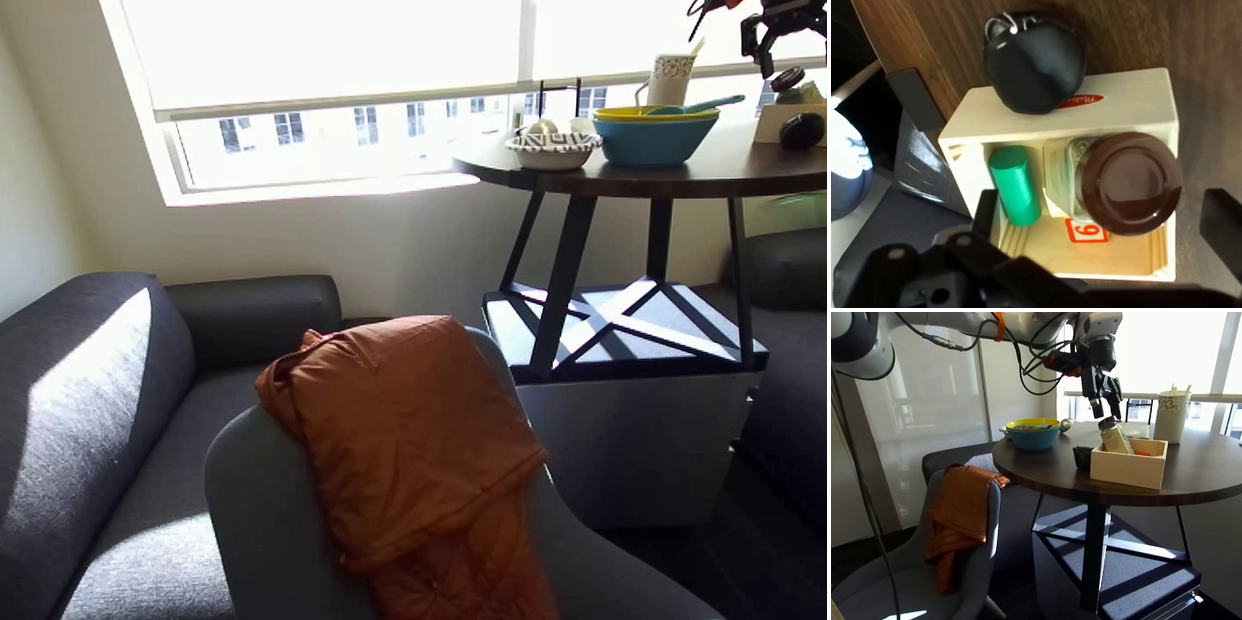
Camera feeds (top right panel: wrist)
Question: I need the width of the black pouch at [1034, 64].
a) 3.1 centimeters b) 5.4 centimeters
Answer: b)

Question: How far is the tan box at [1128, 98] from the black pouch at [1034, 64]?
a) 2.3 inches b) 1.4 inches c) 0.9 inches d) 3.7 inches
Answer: a)

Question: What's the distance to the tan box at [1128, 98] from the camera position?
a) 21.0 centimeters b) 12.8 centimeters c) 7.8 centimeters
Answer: a)

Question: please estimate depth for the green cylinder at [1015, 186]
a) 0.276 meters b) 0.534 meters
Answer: a)

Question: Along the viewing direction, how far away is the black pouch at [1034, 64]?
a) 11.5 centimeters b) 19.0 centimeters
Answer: b)

